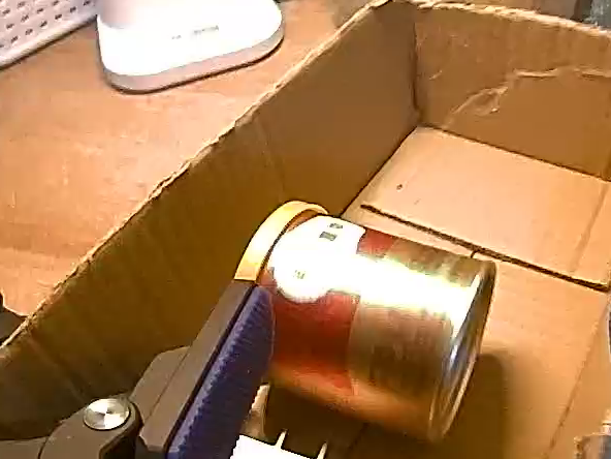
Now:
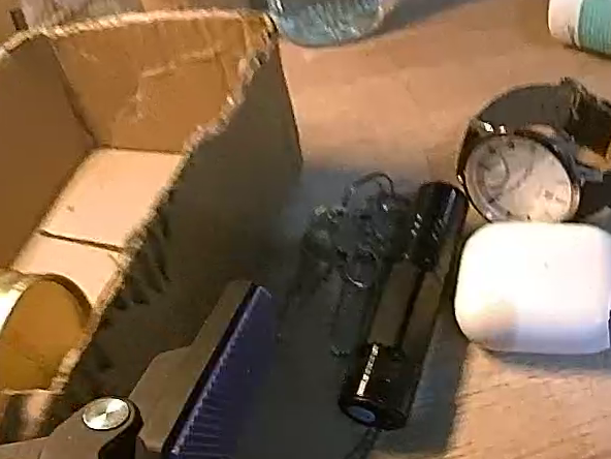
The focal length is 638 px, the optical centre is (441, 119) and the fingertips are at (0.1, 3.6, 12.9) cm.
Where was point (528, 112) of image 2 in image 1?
out of view
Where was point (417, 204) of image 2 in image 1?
out of view
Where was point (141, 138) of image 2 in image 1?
[482, 130]
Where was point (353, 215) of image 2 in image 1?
out of view
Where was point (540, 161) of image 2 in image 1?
out of view
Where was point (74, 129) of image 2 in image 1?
[407, 103]
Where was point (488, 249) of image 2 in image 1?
out of view
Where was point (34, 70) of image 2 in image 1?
[388, 34]
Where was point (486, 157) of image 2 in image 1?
out of view
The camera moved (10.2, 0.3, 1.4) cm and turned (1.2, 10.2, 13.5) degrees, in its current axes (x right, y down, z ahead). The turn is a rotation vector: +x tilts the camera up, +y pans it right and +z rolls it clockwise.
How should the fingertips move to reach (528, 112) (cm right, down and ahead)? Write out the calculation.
In image 1: out of view, so can't triangulate
Depth by eye ≈ 23.2 cm
Right of the camera = (x - centre x) * depth / focal length = (528 - 441) * 23.2 / 638 = 3.2 cm
Down from the camera = (y - centre y) * depth / focal length = (112 - 119) * 23.2 / 638 = -0.3 cm
From the fingertips = (right, down, depth) - fingertips = (3.2, -0.3, 23.2) - (0.1, 3.6, 12.9) = (3.1, -3.9, 10.3) cm
Between the fingers? no
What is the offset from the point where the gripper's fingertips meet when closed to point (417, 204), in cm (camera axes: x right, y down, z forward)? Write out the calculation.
In image 1: out of view, so can't triangulate
Depth by eye ≈ 21.8 cm
Right of the camera = (x - centre x) * depth / focal length = (417 - 441) * 21.8 / 638 = -0.8 cm
Down from the camera = (y - centre y) * depth / focal length = (204 - 119) * 21.8 / 638 = 2.9 cm
From the fingertips = (right, down, depth) - fingertips = (-0.8, 2.9, 21.8) - (0.1, 3.6, 12.9) = (-0.9, -0.7, 8.9) cm
Between the fingers? no
